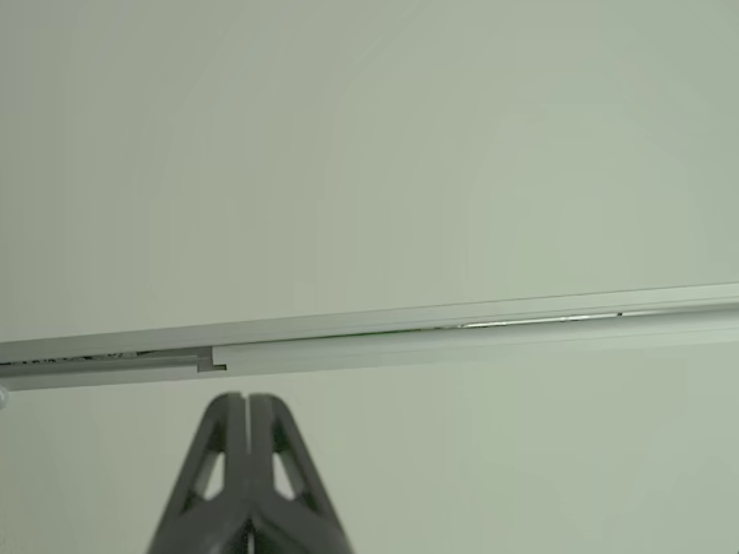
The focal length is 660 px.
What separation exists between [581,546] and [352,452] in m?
0.372

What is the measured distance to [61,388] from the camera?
680mm

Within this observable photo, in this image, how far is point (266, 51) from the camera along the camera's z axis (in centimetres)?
58.6

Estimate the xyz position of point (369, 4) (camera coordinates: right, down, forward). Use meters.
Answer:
(-0.002, -0.233, 0.585)

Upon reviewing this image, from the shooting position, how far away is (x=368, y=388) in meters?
0.762

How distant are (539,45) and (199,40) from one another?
0.988 ft

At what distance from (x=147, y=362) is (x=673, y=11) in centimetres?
60.0

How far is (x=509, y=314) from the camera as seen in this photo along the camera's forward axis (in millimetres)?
739

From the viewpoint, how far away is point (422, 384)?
77.2 cm

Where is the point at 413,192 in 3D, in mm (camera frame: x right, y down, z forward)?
(40, -82, 666)

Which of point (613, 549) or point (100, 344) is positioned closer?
point (100, 344)

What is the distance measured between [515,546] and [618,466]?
0.173 meters

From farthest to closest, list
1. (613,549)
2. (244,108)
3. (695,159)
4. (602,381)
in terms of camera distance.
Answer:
(613,549) > (602,381) > (695,159) > (244,108)

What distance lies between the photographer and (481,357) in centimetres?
75.0

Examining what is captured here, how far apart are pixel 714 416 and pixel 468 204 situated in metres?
0.433

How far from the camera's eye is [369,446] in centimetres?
79.6

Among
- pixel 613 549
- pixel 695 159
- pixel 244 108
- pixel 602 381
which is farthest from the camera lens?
pixel 613 549

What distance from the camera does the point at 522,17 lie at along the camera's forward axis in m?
0.614

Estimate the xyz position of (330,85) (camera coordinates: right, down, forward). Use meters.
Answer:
(-0.037, -0.172, 0.609)

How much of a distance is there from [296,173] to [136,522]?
479 mm

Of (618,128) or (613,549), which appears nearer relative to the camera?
(618,128)

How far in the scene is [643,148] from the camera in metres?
0.685

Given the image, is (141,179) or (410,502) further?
(410,502)
